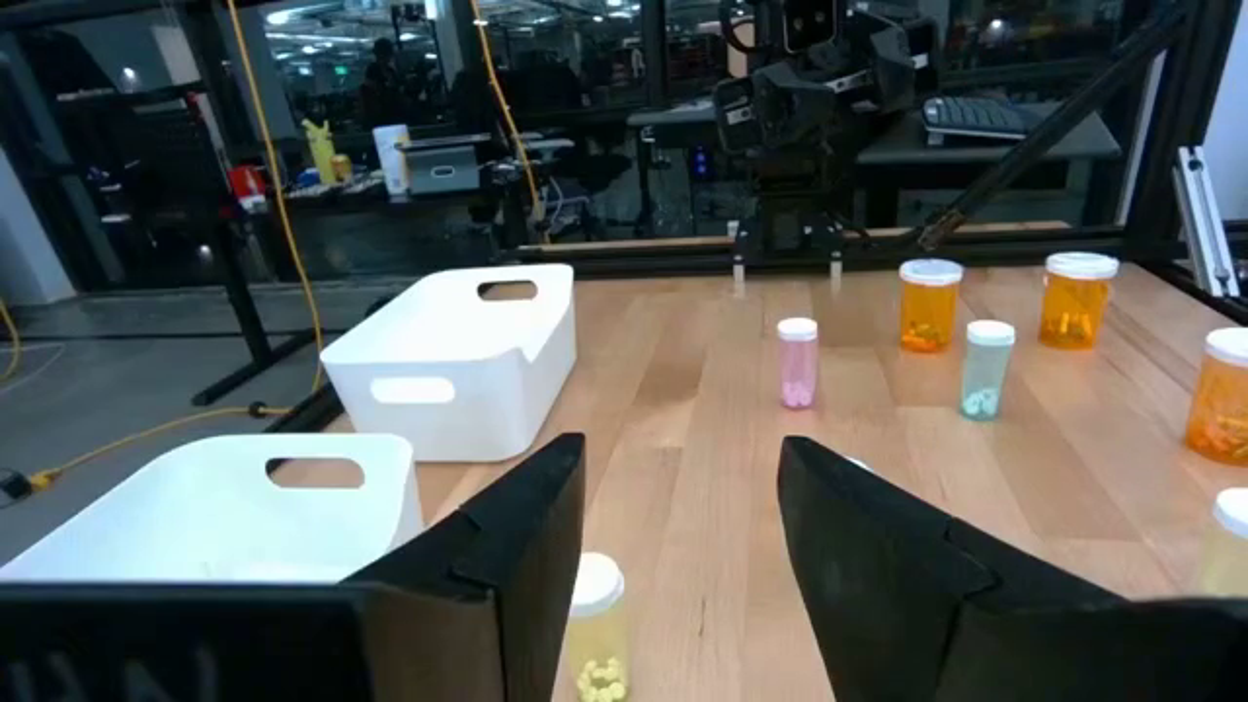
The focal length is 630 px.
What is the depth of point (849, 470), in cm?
8.9
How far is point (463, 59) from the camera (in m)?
2.851
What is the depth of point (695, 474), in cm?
40.3
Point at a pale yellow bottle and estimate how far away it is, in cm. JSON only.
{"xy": [595, 652], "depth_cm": 25.2}
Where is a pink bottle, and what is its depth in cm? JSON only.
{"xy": [800, 330], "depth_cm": 44.2}
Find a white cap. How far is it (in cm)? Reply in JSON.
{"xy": [599, 578], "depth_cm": 24.5}
